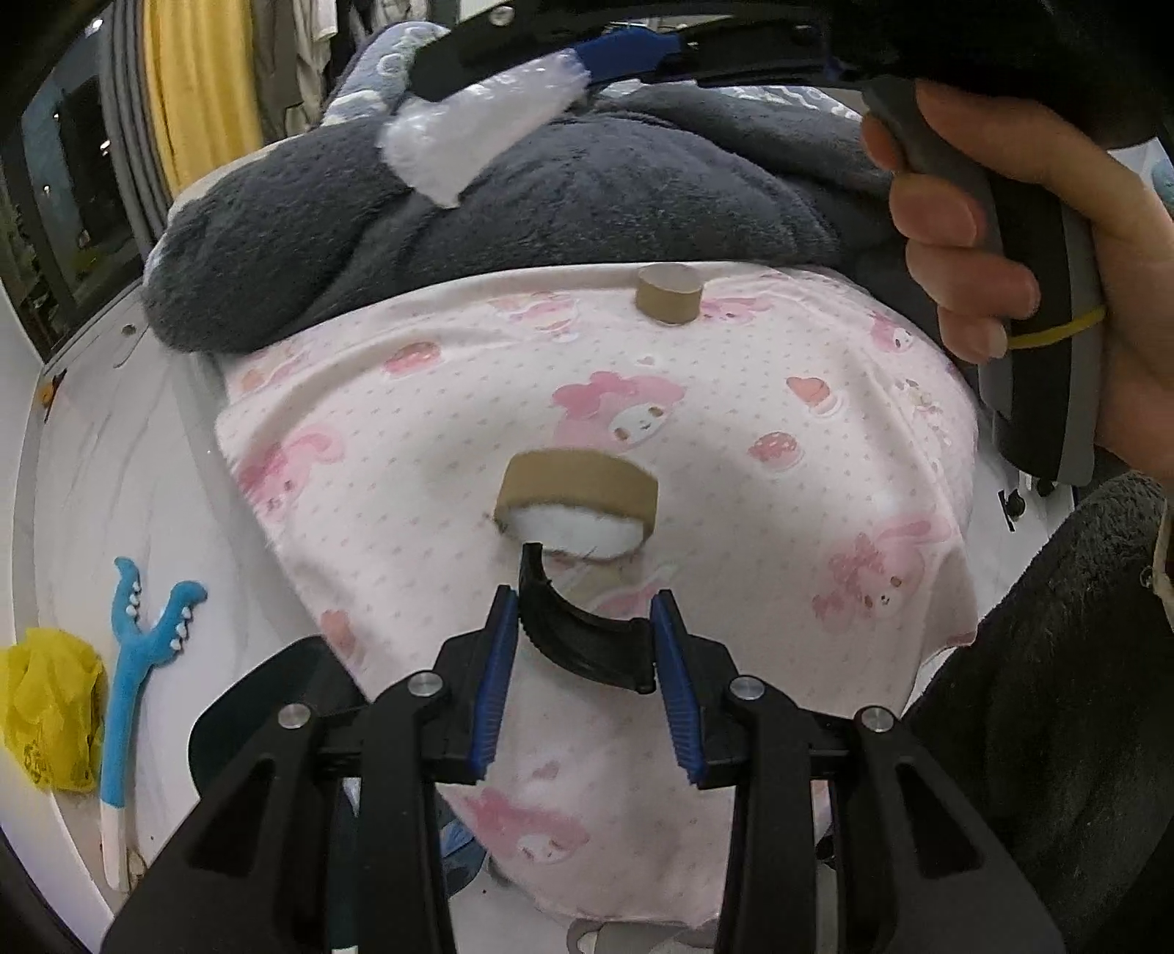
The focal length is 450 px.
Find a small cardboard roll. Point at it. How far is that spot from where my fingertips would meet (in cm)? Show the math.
Where the fingertips would meet: at (583, 605), depth: about 13.1 cm
Small cardboard roll: at (588, 505), depth: about 12.8 cm
Forward = object depth - fingertip depth = 12.8 - 13.1 = -0.3 cm
Right of the fingertips: about 0.2 cm
Down from the fingertips: about -3.0 cm
Total distance = sqrt(forward^2 + right^2 + down^2) = sqrt((-0.3)^2 + 0.2^2 + (-3.0)^2) = 3.0 cm
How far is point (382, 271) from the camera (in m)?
0.222
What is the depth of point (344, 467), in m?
0.184
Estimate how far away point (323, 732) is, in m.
0.064
